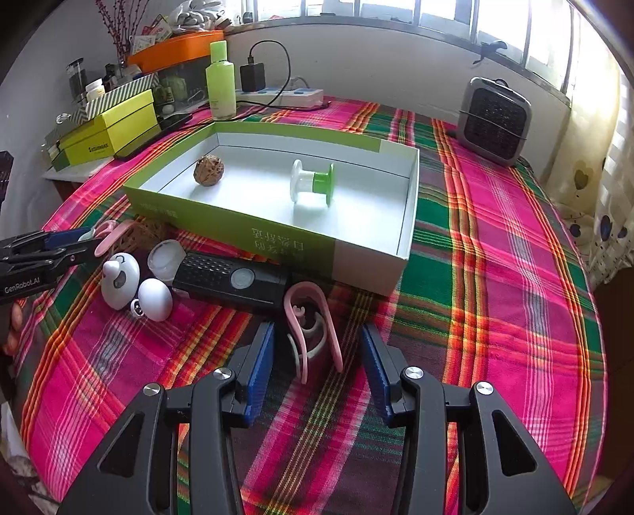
estimated depth of the surface at (337,414) ... 10.2 centimeters.
est. distance the surface at (337,414) to the surface at (313,426) ... 1.3 centimeters.
Euclidean the surface at (428,280)–the surface at (184,273) ... 15.2 centimeters.
closest between the surface at (497,346) and the surface at (447,273) ... The surface at (497,346).
